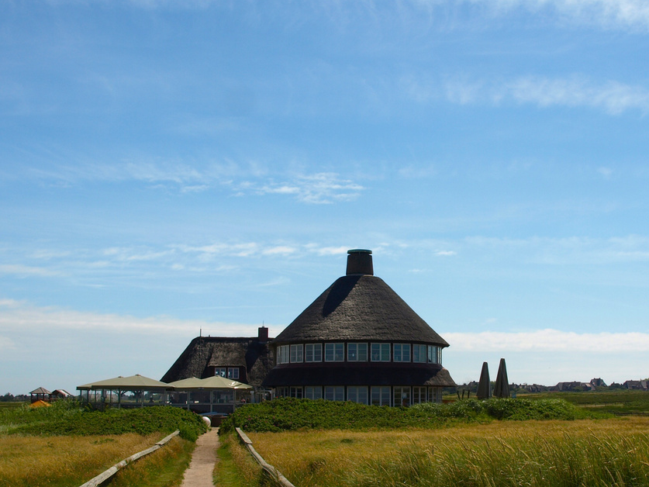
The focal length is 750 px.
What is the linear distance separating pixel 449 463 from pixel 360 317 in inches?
1709

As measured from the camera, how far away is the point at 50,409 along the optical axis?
48397mm

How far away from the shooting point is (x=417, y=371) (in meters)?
51.8

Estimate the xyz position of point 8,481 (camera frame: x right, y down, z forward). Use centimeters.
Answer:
(-559, 427, 1367)

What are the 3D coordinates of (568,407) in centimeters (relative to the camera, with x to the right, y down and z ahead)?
(1484, 1000, 4373)

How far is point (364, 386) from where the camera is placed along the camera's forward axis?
50.2m

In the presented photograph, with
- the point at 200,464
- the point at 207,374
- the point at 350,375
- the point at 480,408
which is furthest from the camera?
the point at 207,374

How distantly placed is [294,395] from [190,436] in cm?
1795

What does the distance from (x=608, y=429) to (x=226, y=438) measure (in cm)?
1877

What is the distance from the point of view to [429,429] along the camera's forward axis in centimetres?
3304

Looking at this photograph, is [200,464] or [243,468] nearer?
[243,468]

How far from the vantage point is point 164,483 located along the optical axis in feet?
60.9

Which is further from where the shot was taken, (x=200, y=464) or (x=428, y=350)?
(x=428, y=350)

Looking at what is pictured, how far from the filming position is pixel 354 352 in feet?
171

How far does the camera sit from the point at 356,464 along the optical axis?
1396 centimetres

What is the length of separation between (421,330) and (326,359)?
7.27 m

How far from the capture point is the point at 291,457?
1912cm

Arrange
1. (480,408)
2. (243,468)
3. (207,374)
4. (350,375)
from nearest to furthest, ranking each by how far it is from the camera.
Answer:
(243,468)
(480,408)
(350,375)
(207,374)

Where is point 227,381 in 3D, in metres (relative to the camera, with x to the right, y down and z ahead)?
(-6.60, 9.62, 51.87)

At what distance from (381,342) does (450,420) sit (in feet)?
49.1

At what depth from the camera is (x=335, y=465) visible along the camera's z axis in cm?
1509

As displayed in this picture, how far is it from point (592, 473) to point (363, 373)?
42601 millimetres
